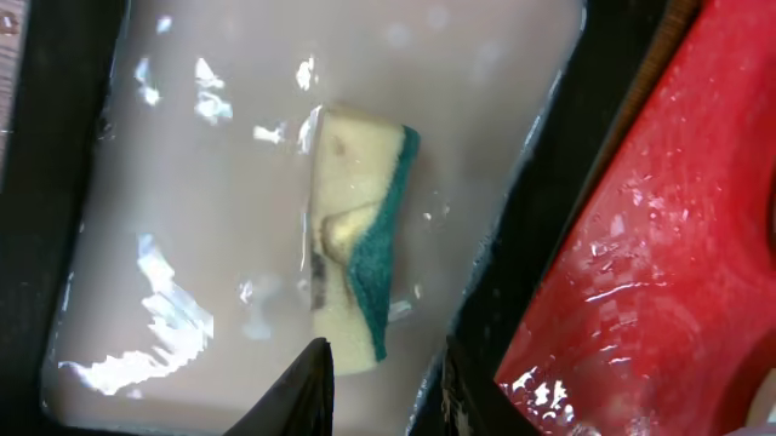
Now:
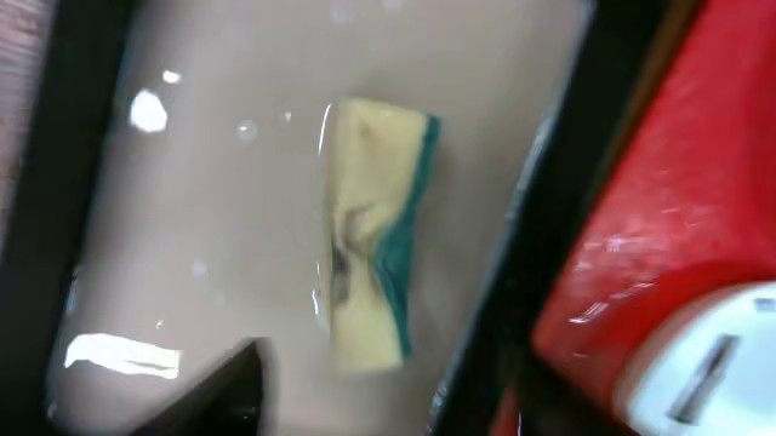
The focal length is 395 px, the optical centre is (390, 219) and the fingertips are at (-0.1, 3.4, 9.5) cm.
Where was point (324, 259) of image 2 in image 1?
[305, 257]
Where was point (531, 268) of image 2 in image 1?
[513, 278]
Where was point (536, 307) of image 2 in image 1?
[517, 318]
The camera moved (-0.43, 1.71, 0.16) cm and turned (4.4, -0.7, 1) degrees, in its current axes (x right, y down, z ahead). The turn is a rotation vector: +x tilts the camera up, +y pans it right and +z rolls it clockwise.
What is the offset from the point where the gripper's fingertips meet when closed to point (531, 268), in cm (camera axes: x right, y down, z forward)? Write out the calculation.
Same point in image 1: (513, 278)
Lens distortion: small
Without the rotation = (513, 278) rotated by (-4.4, 0.7, -1) degrees = (521, 307)
Parallax in y = 307 − 268 = 39 px
Pixels from centre = 307 − 219 = 88 px
Depth = (focal length × move down − pixels from centre × move ahead) / parallax = (395 × 1.71 − 88 × 0.16) / 39 = (675.45 − 14.08) / 39 = 661.37 / 39 = 17.0 cm
Right of the camera = (x − centre x) × depth / focal length = (531 − 390) × 17.0 / 395 = 6.1 cm
Down from the camera = (y − centre y) × depth / focal length = (268 − 219) × 17.0 / 395 = 2.1 cm
Offset = (right, down, depth) − fingertips = (6.1, 2.1, 17.0) − (-0.1, 3.4, 9.5) = (6.2, -1.3, 7.5) cm
Would the fingertips close on that exact spot? no
